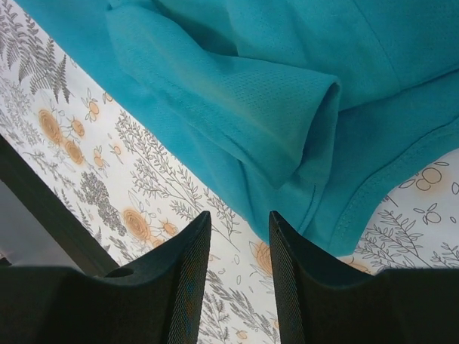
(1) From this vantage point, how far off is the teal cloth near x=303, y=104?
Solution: 12.4 centimeters from the camera.
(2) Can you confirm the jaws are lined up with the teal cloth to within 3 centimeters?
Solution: No
